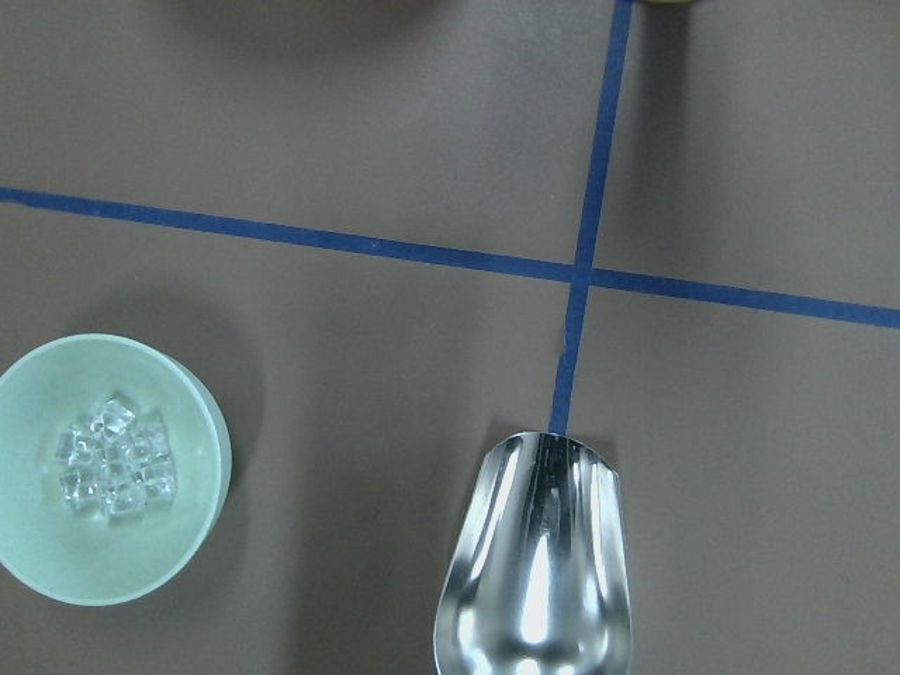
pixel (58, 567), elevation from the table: 0.032 meters.
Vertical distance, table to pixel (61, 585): 0.039 meters.
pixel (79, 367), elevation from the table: 0.025 meters.
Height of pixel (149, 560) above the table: 0.024 meters.
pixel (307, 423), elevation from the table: 0.000 meters.
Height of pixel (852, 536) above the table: 0.000 meters.
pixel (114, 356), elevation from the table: 0.025 meters.
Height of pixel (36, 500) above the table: 0.020 meters.
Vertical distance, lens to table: 0.368 meters.
